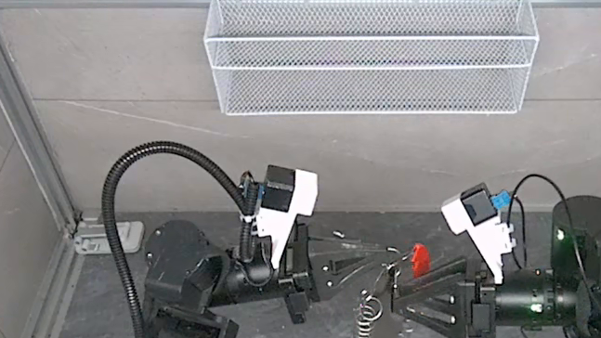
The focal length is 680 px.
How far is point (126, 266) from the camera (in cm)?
59.7
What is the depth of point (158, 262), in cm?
59.1
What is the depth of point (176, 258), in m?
0.591
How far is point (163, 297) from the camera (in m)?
0.587
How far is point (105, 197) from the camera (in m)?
0.553
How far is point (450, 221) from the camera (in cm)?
64.9
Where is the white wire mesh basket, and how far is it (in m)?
(263, 59), 0.963 m
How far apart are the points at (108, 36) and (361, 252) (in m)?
0.611
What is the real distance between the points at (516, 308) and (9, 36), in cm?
85.0
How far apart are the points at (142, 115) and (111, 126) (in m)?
0.063
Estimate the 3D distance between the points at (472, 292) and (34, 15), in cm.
77.8
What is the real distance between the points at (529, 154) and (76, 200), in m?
0.823
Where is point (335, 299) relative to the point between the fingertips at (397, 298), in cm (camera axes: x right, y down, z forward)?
-6.3, 0.0, -2.0
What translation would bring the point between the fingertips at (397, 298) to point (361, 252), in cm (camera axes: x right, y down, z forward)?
-3.7, -4.7, -4.7
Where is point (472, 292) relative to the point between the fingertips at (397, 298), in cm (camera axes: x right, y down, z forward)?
6.8, -0.8, -6.2
